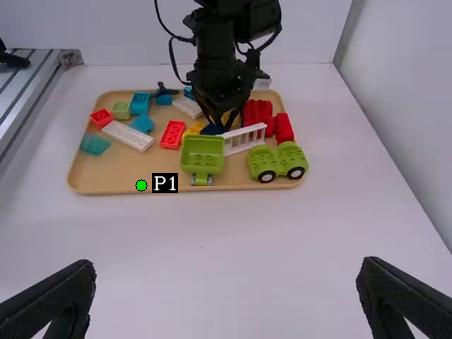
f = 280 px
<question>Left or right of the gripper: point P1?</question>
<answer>left</answer>
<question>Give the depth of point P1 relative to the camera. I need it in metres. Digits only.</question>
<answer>0.437</answer>
